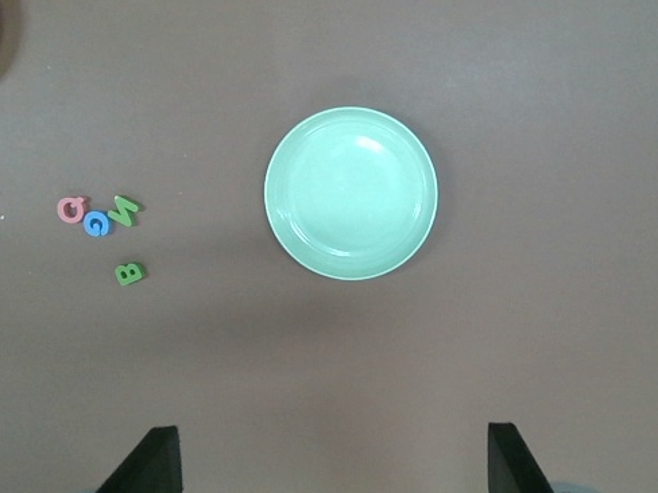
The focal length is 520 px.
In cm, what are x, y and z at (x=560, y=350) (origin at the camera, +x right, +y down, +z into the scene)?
(28.7, 13.0, 62.6)

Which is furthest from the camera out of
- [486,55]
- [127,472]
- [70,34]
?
[70,34]

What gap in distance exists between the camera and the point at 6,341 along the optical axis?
0.708m

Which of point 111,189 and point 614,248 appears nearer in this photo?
point 614,248

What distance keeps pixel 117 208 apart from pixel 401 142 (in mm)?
350

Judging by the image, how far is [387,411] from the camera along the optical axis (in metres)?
0.666

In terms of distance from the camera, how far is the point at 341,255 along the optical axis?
62.8 cm

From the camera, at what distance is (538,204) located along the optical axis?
1.955 feet

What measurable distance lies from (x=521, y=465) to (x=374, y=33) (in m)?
0.547

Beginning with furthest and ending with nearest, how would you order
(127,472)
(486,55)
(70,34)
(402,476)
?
1. (402,476)
2. (70,34)
3. (486,55)
4. (127,472)

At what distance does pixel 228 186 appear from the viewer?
2.081ft

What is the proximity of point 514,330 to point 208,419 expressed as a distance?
0.411m

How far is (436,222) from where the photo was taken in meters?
0.614

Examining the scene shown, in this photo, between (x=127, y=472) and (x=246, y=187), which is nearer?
(x=127, y=472)

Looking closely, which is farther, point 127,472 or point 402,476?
point 402,476

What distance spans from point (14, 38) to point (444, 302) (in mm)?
594

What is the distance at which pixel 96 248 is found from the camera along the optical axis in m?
0.669

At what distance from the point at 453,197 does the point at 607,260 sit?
0.200 m

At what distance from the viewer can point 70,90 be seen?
634 mm

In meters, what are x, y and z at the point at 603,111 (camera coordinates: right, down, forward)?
(0.312, -0.154, 0.568)

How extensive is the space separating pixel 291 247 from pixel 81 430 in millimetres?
391

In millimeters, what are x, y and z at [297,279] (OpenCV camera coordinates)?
(-38, 40, 647)

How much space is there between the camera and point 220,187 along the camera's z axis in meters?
0.636
